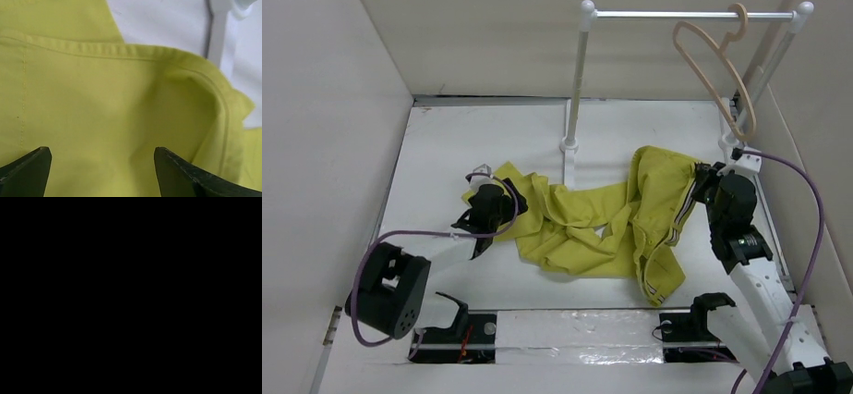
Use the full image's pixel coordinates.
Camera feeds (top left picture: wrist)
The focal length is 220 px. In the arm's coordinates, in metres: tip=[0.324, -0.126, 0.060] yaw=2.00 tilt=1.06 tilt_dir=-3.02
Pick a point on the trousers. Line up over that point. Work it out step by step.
Trousers: at (108, 101)
Spot straight below the gripper: (79, 150)
Offset right in the picture ~ 0.026 m
Offset up in the picture ~ 0.044 m
Picture right, in the arm's axes = (cos(yaw), sin(yaw)) = (cos(2.00), sin(2.00)) = (-0.416, 0.909)
Picture up, in the arm's axes = (-sin(yaw), cos(yaw)) = (-0.909, -0.416)
Move = offset right * picture right + offset up * picture up = 0.026 * (-0.416, 0.909) + 0.044 * (-0.909, -0.416) = (-0.051, 0.005) m
Target = tip + move = (0.324, -0.126) + (-0.051, 0.005) = (0.273, -0.121) m
Distance to move = sqrt((-0.051)**2 + 0.005**2) = 0.051 m
Already lined up (within 0.02 m)? 0.051 >= 0.02, so no
